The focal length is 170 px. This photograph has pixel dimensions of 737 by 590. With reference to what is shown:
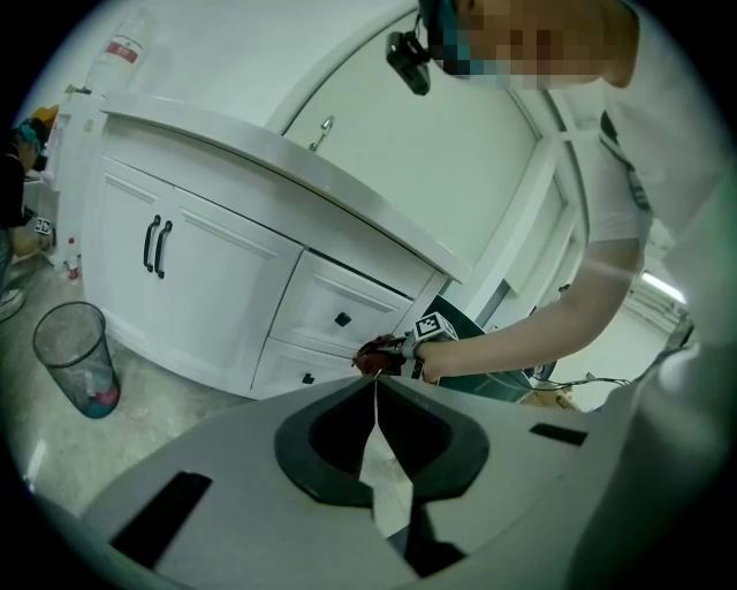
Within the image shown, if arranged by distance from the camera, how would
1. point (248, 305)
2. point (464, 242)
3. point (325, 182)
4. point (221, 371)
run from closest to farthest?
1. point (325, 182)
2. point (248, 305)
3. point (221, 371)
4. point (464, 242)

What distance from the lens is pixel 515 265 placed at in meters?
1.432

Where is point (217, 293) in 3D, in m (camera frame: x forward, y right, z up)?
(0.289, -0.317, 0.000)

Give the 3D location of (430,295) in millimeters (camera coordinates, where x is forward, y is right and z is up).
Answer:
(441, 153, -6)

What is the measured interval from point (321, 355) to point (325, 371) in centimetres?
6.6

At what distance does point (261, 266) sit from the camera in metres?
0.299

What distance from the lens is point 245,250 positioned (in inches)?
10.92

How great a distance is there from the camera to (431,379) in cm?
33.1

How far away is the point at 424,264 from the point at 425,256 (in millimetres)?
47

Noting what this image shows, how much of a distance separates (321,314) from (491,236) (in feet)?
4.774

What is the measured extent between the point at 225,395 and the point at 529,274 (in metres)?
2.641

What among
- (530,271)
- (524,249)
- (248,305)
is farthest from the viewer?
(530,271)

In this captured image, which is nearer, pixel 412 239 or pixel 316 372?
pixel 412 239

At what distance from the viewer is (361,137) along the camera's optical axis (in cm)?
70.3

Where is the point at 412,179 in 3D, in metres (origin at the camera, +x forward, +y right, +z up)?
(0.863, 0.233, 0.643)

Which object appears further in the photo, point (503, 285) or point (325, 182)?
point (503, 285)

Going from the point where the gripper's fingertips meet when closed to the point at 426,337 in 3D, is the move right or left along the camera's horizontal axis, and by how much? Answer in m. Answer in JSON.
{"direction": "right", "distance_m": 0.111}

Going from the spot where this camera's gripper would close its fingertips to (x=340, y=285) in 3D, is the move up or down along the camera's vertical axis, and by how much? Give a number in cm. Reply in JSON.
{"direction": "up", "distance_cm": 7.0}

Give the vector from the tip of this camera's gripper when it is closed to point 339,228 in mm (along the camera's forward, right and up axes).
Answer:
(202, -68, 175)

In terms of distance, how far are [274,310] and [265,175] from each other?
26.1 centimetres

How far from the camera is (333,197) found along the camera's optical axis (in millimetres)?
257

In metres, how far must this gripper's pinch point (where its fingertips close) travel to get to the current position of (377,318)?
0.320

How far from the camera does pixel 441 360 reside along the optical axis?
32.1 cm

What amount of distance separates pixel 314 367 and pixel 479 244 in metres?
1.388

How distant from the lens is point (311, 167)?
0.224 metres

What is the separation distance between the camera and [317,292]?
0.354 m

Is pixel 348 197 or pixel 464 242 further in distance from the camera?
pixel 464 242
